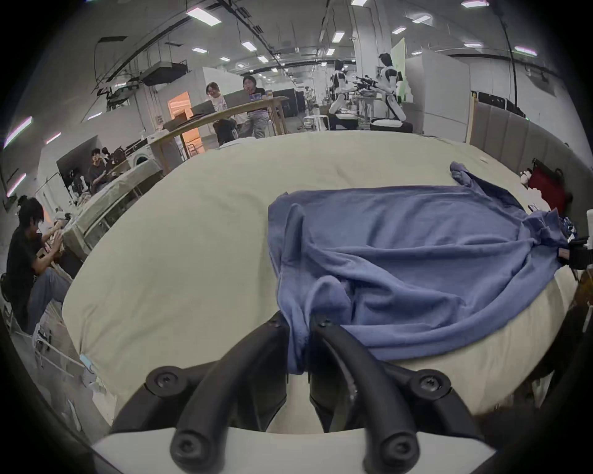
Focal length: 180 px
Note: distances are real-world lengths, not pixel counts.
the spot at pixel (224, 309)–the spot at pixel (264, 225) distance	6.0 in
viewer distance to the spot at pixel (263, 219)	11.8 in
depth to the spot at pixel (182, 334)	6.3 in
